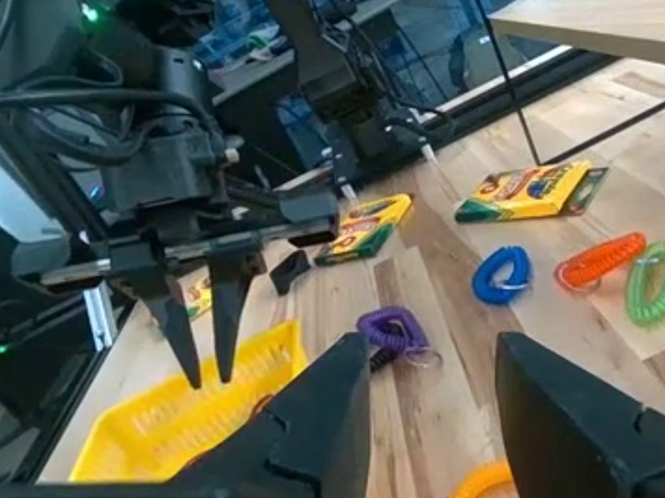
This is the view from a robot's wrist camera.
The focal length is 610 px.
Suppose this photo were printed on window glass so it reads correctly from indoors. Seen from outdoors, is the orange coil seen at (608, 256) to the right or left of the purple coil seen at (404, 336)?
Left
Tracing a straight line with your finger from the purple coil seen at (404, 336) toward the orange coil seen at (608, 256), do you move left or right?
Right
Starting from the centre of the picture, which direction leads away from the green coil seen at (649, 312), left or right?
Left
